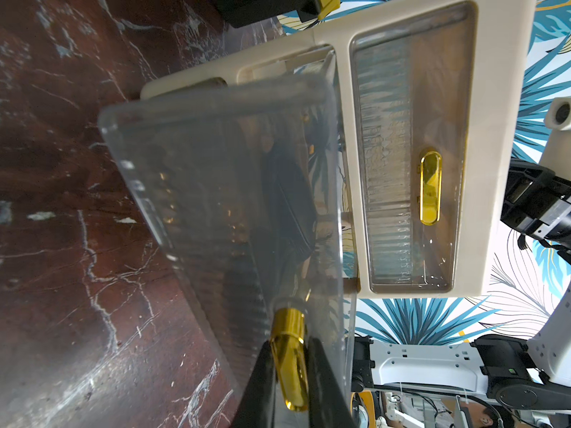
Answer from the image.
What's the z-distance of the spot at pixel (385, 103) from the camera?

169 mm

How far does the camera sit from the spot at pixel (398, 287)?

224 mm

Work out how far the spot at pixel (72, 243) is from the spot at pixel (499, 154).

271 mm

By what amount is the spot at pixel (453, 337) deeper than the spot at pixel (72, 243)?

581 mm

